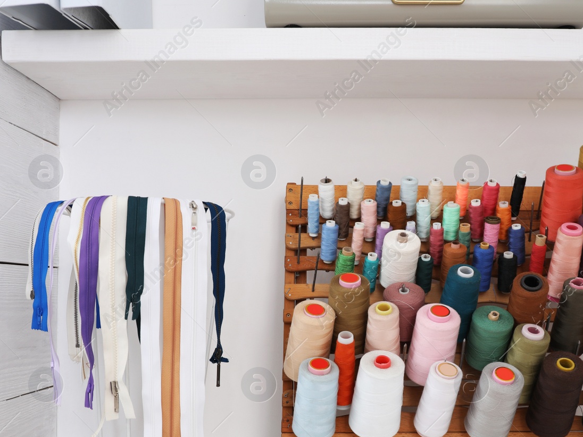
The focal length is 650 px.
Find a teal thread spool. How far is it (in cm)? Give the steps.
Pixel: (488, 336)
Opposite edges: (477, 369), (499, 307)
Size in the image = √((499 - 477)² + (369 - 307)²) = 66 px
Actual size ≈ 7.8 cm
Distance = focal length · actual size / size in the image = 650 · 7.8 / 66 = 76.8 cm
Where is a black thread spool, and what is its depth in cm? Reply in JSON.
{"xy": [556, 396], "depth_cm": 72.9}
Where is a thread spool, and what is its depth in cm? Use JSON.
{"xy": [377, 396], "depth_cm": 72.4}
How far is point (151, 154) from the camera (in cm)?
89.6
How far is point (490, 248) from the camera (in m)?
0.807
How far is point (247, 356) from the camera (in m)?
0.893
